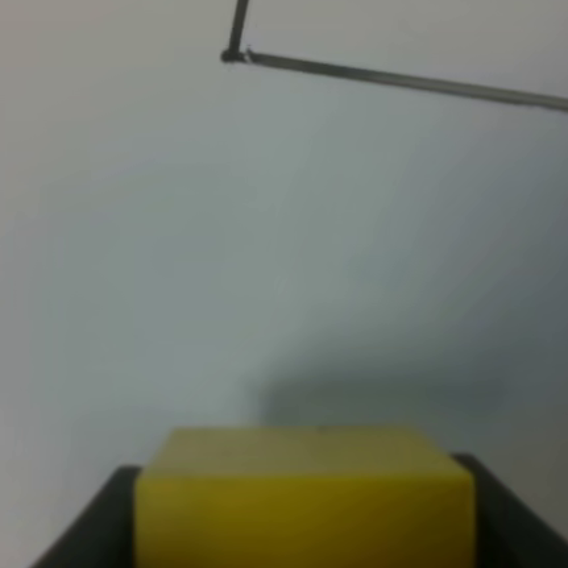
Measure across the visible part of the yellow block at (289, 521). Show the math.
True size: about 3.9 cm
Edge pixels: (136, 521), (473, 521)
Size in the image = 473 - 136 = 337 px
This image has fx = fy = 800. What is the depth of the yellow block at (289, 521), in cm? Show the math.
Depth = focal length * true size / size in the image = 800 * 3.9 / 337 = 9.3 cm
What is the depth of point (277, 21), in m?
0.177
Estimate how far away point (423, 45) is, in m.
0.170
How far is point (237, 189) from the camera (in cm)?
17.6
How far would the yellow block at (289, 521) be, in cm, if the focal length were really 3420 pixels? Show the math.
Depth = focal length * true size / size in the image = 3420 * 3.9 / 337 = 39.6 cm
